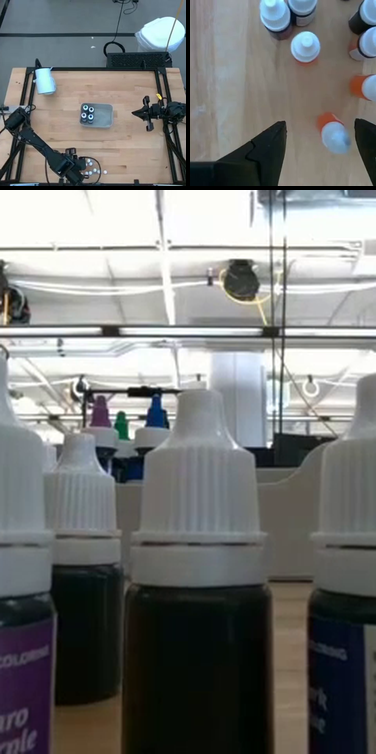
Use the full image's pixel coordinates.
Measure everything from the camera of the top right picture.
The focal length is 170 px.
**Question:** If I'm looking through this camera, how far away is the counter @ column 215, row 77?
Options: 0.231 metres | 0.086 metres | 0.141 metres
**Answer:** 0.141 metres

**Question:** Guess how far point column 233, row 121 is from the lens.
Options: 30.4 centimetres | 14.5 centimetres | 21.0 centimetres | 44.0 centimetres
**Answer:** 14.5 centimetres

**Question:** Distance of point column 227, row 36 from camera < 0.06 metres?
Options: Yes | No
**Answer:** No

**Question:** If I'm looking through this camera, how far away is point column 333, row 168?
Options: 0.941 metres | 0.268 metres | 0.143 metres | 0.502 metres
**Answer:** 0.143 metres

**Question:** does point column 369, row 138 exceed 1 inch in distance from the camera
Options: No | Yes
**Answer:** Yes

